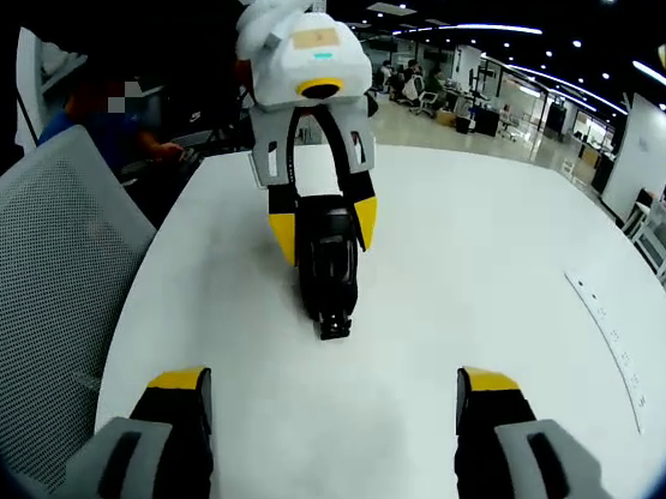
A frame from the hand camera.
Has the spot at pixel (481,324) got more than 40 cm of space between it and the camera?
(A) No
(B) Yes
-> (A) No
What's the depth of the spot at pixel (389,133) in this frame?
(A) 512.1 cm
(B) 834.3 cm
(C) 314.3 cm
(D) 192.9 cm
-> (C) 314.3 cm
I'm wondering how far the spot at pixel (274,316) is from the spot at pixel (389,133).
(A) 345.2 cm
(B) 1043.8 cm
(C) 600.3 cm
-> (A) 345.2 cm
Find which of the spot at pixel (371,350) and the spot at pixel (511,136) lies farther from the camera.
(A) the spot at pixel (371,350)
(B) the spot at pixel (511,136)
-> (B) the spot at pixel (511,136)
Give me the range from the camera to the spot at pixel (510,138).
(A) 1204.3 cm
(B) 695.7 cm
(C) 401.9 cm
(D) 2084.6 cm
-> (C) 401.9 cm
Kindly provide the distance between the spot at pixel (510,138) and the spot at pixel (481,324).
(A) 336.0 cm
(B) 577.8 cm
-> (B) 577.8 cm
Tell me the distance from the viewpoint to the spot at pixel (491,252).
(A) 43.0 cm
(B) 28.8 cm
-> (B) 28.8 cm
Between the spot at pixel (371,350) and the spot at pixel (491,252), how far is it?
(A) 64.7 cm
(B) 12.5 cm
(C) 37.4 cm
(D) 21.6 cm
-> (D) 21.6 cm
